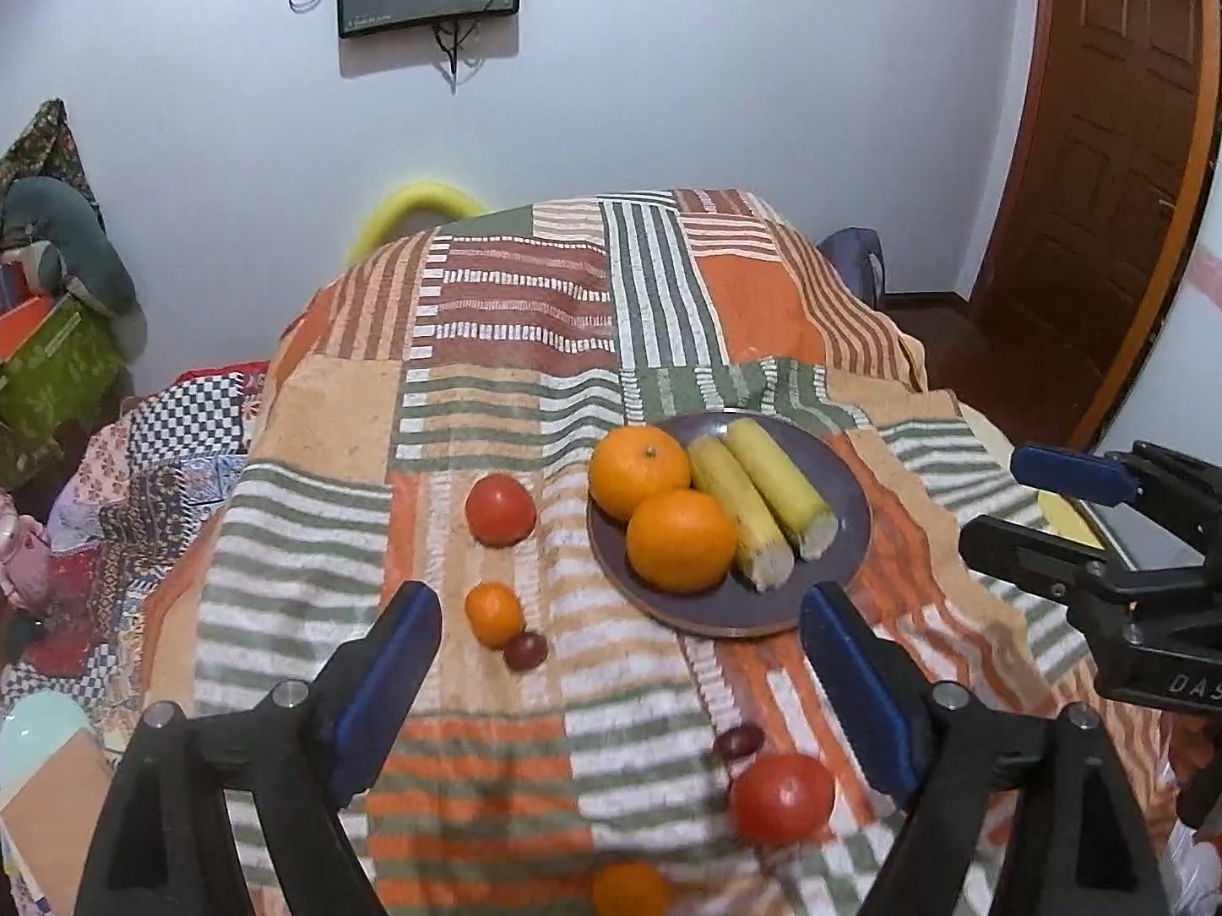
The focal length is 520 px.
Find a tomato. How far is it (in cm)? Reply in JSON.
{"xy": [499, 508], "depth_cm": 33.3}
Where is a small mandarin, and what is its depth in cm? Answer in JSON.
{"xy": [492, 613], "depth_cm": 27.4}
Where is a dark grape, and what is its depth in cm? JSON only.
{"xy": [527, 650], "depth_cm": 27.2}
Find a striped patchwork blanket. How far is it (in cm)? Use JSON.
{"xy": [519, 309], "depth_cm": 46.8}
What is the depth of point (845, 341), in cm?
52.3
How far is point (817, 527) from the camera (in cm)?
31.0
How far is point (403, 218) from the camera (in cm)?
108.9
